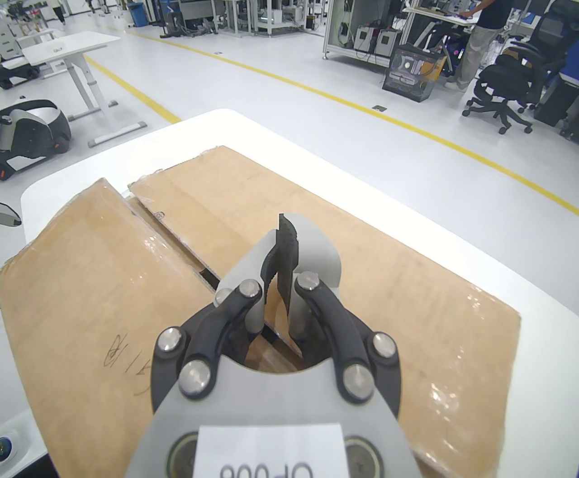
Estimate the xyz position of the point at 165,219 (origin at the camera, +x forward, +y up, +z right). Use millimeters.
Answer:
(180, 10, -96)

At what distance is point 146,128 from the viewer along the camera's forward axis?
1817 mm

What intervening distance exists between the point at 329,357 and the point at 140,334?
117 mm

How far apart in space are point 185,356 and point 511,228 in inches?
70.47

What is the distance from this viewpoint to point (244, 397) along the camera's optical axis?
0.054 metres

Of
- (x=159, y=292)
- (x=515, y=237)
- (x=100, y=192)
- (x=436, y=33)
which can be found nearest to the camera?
(x=159, y=292)

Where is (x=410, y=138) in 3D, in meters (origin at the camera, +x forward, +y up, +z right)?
(1.743, 0.775, 1.083)

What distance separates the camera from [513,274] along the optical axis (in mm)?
327

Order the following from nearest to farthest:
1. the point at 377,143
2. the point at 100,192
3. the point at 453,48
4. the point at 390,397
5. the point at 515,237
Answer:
the point at 390,397, the point at 100,192, the point at 515,237, the point at 377,143, the point at 453,48

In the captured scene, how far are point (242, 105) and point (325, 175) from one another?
78.68 inches

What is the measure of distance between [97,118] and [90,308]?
2652 mm

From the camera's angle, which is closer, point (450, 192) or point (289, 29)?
point (450, 192)

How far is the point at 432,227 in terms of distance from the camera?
0.390 metres

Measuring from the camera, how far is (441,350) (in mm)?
122

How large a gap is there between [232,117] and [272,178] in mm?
550

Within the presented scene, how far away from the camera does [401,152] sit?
161.9 cm

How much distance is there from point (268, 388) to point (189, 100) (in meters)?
2.681

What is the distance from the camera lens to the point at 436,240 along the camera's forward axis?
14.64 inches

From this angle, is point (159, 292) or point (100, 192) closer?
point (159, 292)

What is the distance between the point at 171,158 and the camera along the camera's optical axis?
52.9 cm

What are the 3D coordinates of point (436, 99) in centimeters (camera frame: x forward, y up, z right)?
(227.9, 148.4, 174.4)

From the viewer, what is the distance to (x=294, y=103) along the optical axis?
6.901 ft

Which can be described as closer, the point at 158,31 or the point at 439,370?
the point at 439,370
